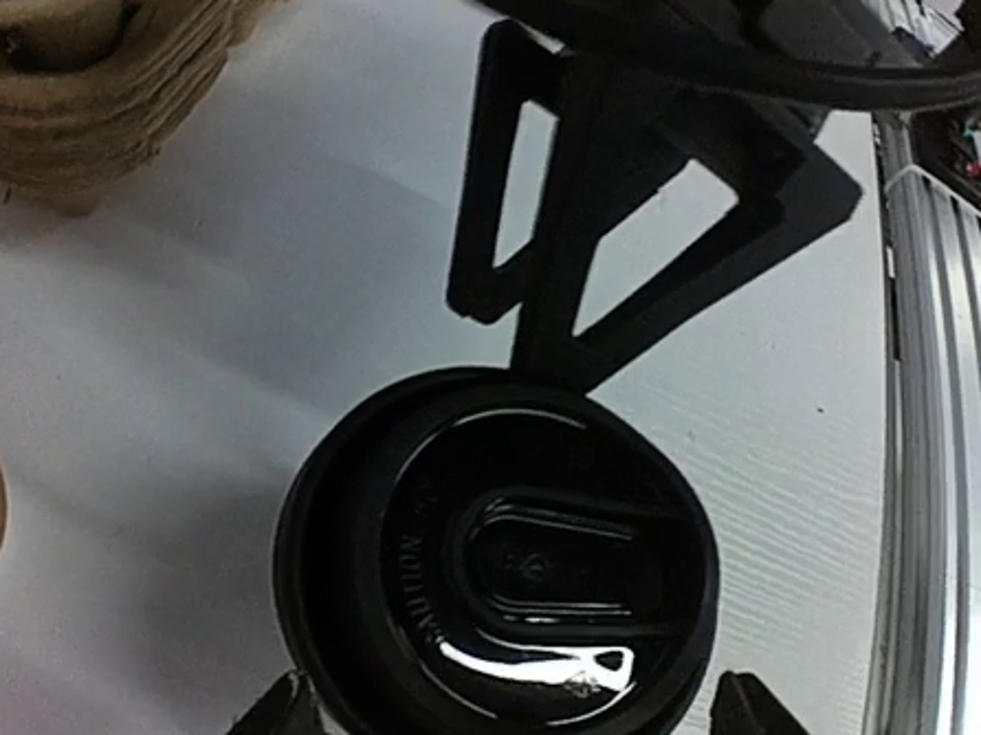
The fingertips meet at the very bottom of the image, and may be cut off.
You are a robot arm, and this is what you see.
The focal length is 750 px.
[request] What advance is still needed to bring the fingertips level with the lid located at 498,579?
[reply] 37 mm.
